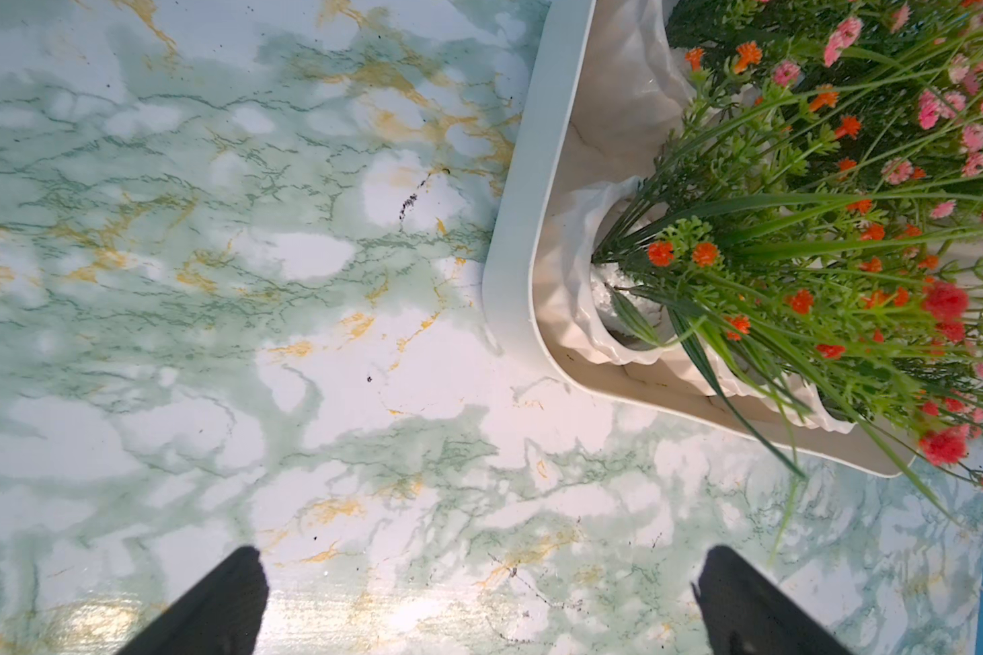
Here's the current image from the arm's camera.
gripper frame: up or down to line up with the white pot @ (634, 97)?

Up.

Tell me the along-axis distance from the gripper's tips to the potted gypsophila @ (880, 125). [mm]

157 mm.

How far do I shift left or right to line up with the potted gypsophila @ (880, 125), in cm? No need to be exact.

18 cm right.

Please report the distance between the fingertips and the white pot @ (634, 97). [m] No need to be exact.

0.24 m.

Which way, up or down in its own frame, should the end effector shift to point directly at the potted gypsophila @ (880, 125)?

Up.

